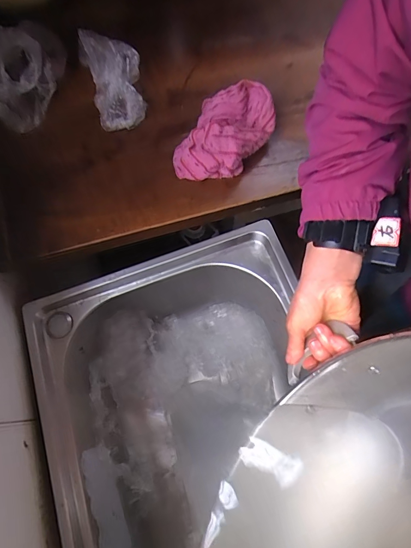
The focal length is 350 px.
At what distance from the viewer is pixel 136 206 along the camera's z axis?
49.4 cm

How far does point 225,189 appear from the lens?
1.656ft

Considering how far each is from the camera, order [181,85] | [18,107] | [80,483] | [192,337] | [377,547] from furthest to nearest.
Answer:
[192,337], [181,85], [18,107], [80,483], [377,547]

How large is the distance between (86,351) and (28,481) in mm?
184

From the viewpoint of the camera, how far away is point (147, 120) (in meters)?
0.535

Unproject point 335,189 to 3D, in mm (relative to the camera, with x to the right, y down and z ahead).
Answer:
(124, -81, 336)

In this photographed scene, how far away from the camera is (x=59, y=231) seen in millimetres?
478

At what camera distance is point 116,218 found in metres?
0.480

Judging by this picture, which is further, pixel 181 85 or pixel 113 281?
pixel 181 85

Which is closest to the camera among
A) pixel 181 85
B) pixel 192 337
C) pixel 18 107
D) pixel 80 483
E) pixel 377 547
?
pixel 377 547

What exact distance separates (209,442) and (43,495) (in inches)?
11.16

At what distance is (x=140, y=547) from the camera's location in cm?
49.5

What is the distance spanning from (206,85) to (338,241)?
383mm

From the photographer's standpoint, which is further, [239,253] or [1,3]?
[1,3]

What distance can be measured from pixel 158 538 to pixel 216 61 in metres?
0.748

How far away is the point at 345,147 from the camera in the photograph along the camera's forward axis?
0.334 m

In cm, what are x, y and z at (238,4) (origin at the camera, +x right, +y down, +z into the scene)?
(6.0, -49.5, 64.5)

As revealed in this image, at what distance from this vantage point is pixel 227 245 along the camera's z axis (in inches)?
20.33

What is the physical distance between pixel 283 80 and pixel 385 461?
1.799 feet

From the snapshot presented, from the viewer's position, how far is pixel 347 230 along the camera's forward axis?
347 mm

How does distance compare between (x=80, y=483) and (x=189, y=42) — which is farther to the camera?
(x=189, y=42)

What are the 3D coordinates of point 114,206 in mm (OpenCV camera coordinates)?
(-127, -95, 495)

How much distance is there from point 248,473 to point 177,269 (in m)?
0.275
